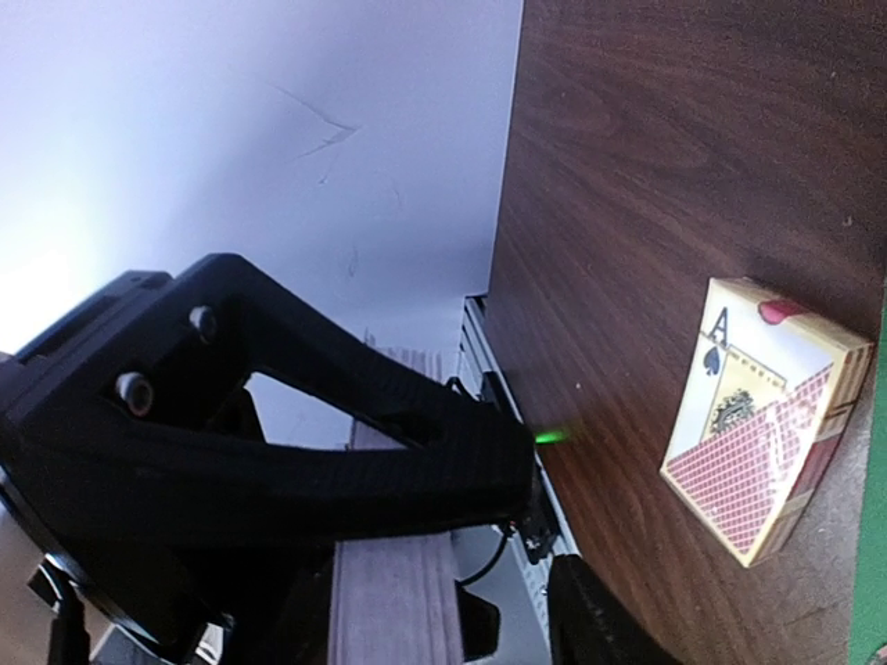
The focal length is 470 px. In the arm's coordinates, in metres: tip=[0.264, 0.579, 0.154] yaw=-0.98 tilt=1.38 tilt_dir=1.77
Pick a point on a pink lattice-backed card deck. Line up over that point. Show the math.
Pink lattice-backed card deck: pixel (778, 373)
Where the gripper would land: (835, 479)
Gap right in the image: about -0.014 m
Gap up in the image: about 0.037 m
Image right, in the arm's axes = (cos(yaw), sin(yaw)) = (cos(-0.98), sin(-0.98)) = (0.557, -0.830)
Image up, in the arm's axes = (-sin(yaw), cos(yaw)) = (0.830, 0.557)
Move = gap right * image right + gap up * image up = -0.014 * (0.557, -0.830) + 0.037 * (0.830, 0.557) = (0.023, 0.032) m
Target = tip + move = (0.264, 0.579) + (0.023, 0.032) = (0.287, 0.611) m
Length of the move = sqrt(0.023^2 + 0.032^2) = 0.039 m
Already lined up (within 0.02 m)? 0.039 >= 0.02, so no
